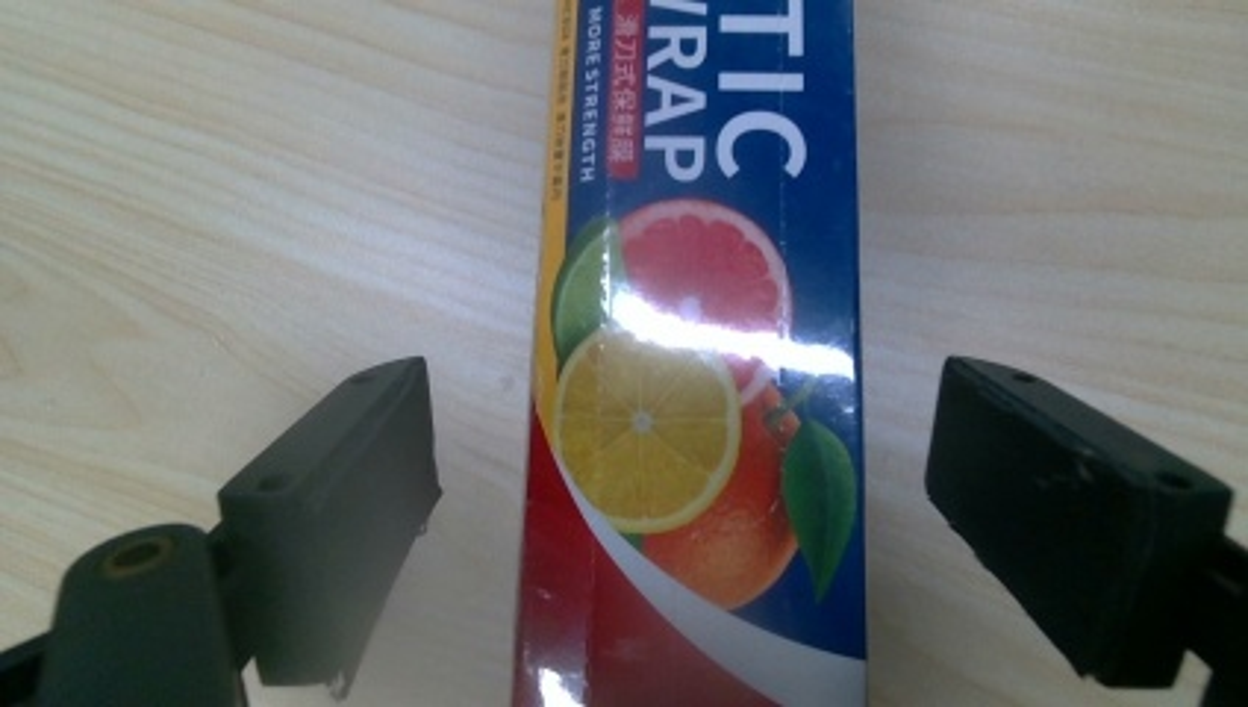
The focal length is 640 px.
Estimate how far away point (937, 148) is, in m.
0.150
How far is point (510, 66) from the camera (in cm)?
16.6
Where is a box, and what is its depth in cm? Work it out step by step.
Pixel: (696, 587)
Edge pixels: (537, 352), (857, 352)
Size in pixels = 857 − 537 = 320 px
Actual size ≈ 4.8 cm
Distance = focal length × actual size / size in pixels = 640 × 4.8 / 320 = 9.6 cm
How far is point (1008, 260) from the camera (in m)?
0.144
